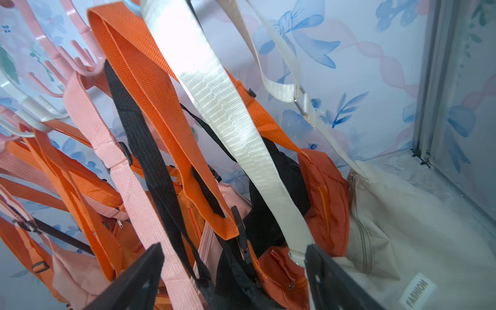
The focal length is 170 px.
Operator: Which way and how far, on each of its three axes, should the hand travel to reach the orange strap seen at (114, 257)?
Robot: 19 cm left, 16 cm down, 11 cm forward
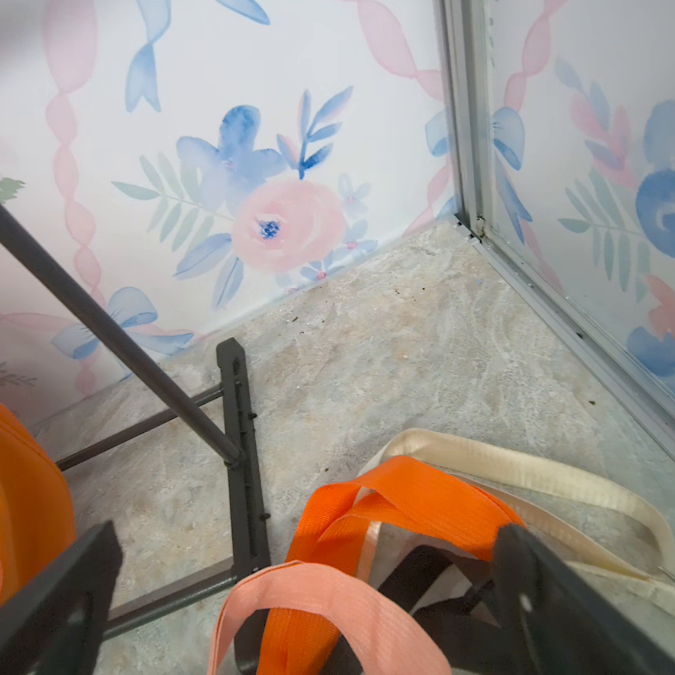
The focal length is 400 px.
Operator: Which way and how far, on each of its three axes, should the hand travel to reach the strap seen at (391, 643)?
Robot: 5 cm right, 19 cm down, 7 cm forward
